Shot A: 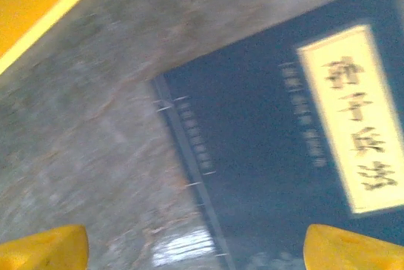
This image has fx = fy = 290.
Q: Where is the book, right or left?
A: right
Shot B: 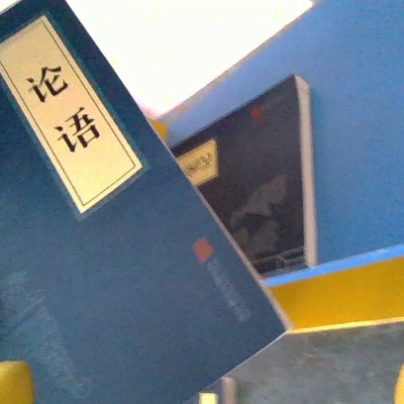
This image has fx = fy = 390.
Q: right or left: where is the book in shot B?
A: left
